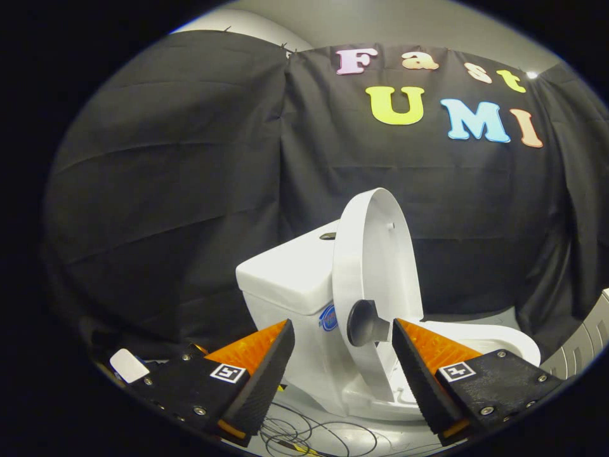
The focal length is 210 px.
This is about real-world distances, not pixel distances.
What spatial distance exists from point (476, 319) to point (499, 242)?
49.9 centimetres

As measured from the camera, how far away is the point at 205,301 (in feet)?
2.77

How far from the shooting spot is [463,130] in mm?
714

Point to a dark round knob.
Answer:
[365, 323]

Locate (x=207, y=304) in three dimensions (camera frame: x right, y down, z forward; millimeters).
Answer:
(-479, 391, 847)

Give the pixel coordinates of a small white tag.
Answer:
[128, 365]

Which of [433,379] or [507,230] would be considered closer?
[433,379]

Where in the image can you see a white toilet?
(342, 305)

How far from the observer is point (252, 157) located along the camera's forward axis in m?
0.99

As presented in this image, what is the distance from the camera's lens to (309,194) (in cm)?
108.0

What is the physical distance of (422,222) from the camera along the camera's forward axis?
87.1cm

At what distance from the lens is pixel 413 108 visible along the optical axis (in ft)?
2.69

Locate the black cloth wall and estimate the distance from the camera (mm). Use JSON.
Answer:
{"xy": [177, 190], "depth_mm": 751}

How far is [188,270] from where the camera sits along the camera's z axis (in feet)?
2.62

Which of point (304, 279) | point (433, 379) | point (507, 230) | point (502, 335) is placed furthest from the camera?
point (507, 230)

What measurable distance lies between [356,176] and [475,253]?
0.76 metres

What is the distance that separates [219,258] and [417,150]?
1112 mm

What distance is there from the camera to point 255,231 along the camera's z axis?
1.05m

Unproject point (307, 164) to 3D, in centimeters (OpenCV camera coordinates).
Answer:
(0.4, -39.8, 107.8)

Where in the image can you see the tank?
[288,273]

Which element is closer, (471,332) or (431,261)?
(471,332)

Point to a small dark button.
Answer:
[328,235]

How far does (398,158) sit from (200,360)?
1.07 metres
